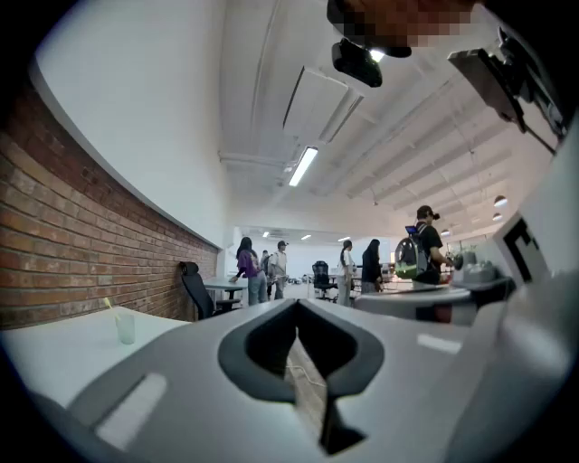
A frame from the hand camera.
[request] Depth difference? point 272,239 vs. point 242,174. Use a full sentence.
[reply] From the viewpoint, point 272,239 is farther than point 242,174 by approximately 1.43 metres.
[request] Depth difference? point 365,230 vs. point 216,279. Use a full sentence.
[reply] From the viewpoint, point 365,230 is farther than point 216,279 by approximately 1.74 metres.
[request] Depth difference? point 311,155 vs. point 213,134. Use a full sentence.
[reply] From the viewpoint, point 311,155 is farther than point 213,134 by approximately 0.62 metres.
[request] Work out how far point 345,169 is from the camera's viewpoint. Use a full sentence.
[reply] The z-distance from the camera to point 345,169 is 2.78 metres.
